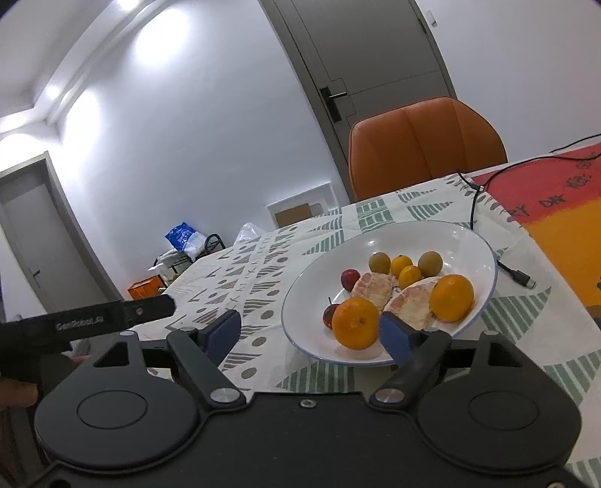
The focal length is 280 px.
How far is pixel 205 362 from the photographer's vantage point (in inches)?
2.78

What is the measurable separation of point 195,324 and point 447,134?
792 millimetres

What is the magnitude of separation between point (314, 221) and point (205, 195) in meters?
1.59

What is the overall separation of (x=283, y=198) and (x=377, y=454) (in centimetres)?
185.5

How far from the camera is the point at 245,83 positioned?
1537mm

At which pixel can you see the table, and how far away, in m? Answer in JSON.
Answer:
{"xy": [263, 270], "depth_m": 0.454}

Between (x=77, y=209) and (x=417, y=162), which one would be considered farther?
(x=77, y=209)

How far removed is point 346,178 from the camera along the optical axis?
5.667 ft

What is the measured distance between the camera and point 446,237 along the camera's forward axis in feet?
0.89

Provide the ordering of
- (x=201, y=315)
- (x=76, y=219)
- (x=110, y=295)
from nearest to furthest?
1. (x=201, y=315)
2. (x=76, y=219)
3. (x=110, y=295)

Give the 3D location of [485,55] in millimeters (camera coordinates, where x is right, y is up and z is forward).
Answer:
(765, 832, 809)

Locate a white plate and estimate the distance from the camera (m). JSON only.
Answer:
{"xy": [485, 259], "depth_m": 0.210}

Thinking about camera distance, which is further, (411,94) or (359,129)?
(411,94)

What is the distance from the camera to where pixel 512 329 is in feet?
0.56

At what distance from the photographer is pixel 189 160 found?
1.82 metres

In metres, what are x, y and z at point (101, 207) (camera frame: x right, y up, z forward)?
(-1.956, 0.384, 2.117)

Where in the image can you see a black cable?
[472,216]

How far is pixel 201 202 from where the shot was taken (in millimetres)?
1959

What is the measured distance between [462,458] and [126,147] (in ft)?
8.18

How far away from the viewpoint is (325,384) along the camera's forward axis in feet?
0.70
